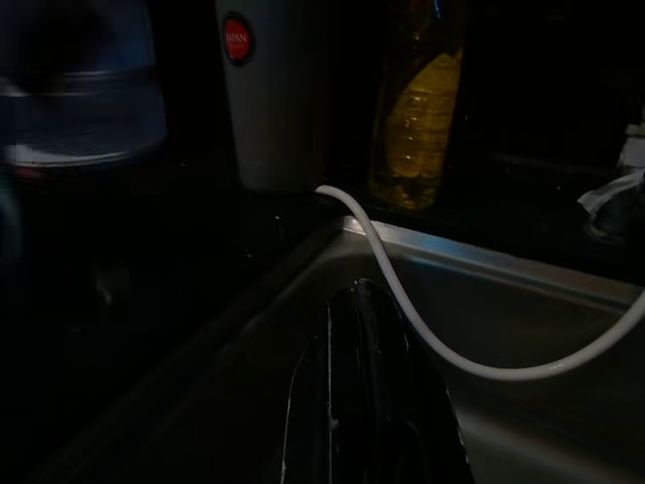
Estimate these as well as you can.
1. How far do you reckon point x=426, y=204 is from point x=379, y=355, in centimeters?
39.8 centimeters
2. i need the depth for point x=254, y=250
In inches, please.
14.7 inches
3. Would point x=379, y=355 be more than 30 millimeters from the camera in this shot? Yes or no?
yes
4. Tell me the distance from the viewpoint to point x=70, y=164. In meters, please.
0.515 meters
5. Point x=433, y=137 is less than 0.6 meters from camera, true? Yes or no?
yes
